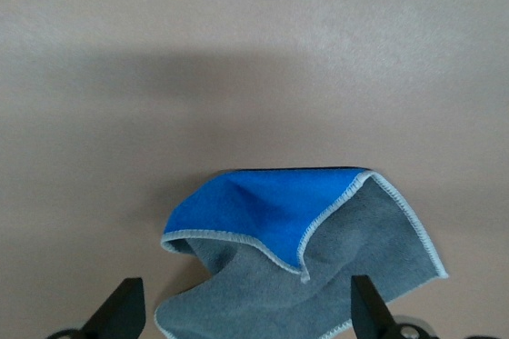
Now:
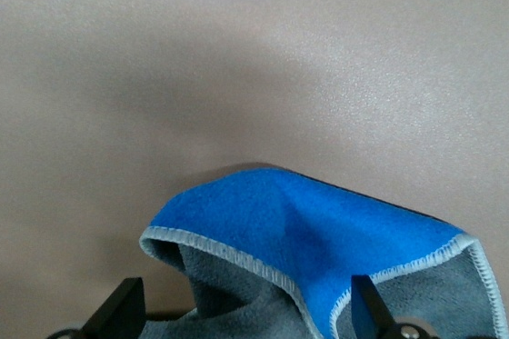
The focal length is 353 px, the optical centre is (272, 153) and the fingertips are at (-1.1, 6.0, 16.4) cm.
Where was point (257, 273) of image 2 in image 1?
[231, 240]
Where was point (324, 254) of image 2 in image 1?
[280, 215]
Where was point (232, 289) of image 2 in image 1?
[224, 254]
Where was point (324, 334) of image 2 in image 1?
[292, 263]
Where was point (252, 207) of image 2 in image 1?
[217, 202]
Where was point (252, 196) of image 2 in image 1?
[216, 195]
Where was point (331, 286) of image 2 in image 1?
[293, 233]
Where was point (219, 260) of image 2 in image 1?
[208, 239]
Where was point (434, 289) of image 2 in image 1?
[360, 213]
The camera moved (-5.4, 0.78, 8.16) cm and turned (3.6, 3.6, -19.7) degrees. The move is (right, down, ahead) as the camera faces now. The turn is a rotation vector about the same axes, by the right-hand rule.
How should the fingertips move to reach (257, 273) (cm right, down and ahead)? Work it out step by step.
Same point in image 1: (231, 240)
Lens distortion: small
With the camera's turn undone = (231, 240) rotated by (-3.6, -3.6, 19.7) degrees = (176, 241)
Shift in x = 176 - 257 = -81 px
Pixels from centre = 176 - 272 = -96 px
Depth = (focal length · move right - pixels from centre · move ahead) / shift = (353 · (-5.4) - (-96) · 8.16) / (-81) = (-1906.2 - (-783.36)) / (-81) = -1122.84 / (-81) = 13.9 cm
Right of the camera = (x - centre x) · depth / focal length = (257 - 272) · 13.9 / 353 = -0.6 cm
Down from the camera = (y - centre y) · depth / focal length = (273 - 153) · 13.9 / 353 = 4.7 cm
Offset = (right, down, depth) - fingertips = (-0.6, 4.7, 13.9) - (-1.1, 6.0, 16.4) = (0.5, -1.3, -2.5) cm
Between the fingers? maybe
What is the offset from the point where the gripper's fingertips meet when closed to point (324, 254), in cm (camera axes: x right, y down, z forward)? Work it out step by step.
Same point in image 1: (280, 215)
Lens distortion: small
With the camera's turn undone = (280, 215) rotated by (-3.6, -3.6, 19.7) degrees = (233, 233)
Shift in x = 233 - 324 = -91 px
Pixels from centre = 233 - 272 = -39 px
Depth = (focal length · move right - pixels from centre · move ahead) / shift = (353 · (-5.4) - (-39) · 8.16) / (-91) = (-1906.2 - (-318.24)) / (-91) = -1587.96 / (-91) = 17.5 cm
Right of the camera = (x - centre x) · depth / focal length = (324 - 272) · 17.5 / 353 = 2.6 cm
Down from the camera = (y - centre y) · depth / focal length = (254 - 153) · 17.5 / 353 = 5.0 cm
Offset = (right, down, depth) - fingertips = (2.6, 5.0, 17.5) - (-1.1, 6.0, 16.4) = (3.7, -1.0, 1.1) cm
Between the fingers? maybe
